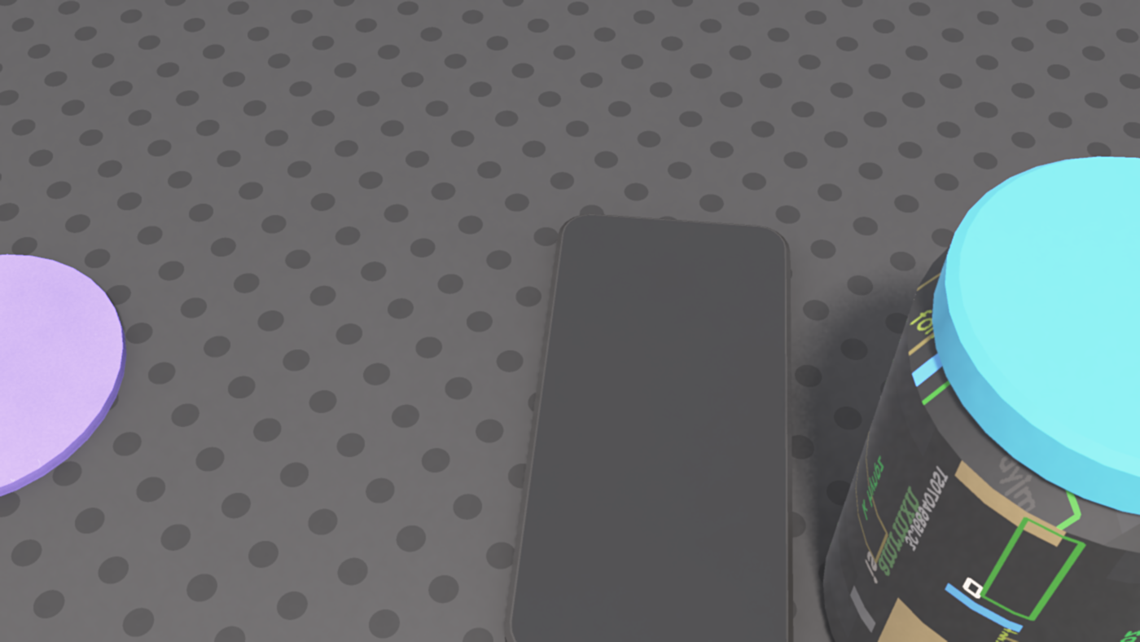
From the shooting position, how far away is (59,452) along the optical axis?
0.362 meters

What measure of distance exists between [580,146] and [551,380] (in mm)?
104

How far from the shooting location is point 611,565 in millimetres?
335

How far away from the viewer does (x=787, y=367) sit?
374 millimetres

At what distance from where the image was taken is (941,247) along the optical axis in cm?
41.2

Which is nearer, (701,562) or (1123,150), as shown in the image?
(701,562)

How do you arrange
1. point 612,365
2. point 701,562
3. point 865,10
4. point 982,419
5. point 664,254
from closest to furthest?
point 982,419 → point 701,562 → point 612,365 → point 664,254 → point 865,10

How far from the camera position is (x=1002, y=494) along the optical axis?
0.228 metres

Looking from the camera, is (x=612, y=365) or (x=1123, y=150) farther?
(x=1123, y=150)

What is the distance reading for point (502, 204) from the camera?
424 millimetres

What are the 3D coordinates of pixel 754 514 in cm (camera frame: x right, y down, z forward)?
(5.0, 5.2, 34.4)

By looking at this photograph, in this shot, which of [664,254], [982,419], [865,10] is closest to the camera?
[982,419]

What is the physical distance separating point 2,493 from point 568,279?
0.570 feet

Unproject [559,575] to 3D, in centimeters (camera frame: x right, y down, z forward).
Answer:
(-0.3, 6.7, 33.4)

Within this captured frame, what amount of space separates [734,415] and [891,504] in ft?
0.325

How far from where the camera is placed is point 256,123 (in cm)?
44.7

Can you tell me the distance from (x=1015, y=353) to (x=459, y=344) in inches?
7.89

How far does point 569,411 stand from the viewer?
36.4cm

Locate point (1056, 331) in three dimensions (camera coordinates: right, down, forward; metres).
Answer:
(0.086, 0.002, 0.225)

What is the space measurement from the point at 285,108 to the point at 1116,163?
293 mm

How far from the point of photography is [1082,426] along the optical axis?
21.3 cm

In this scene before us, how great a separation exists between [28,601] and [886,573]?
222mm

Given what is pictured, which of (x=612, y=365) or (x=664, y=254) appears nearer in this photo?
(x=612, y=365)
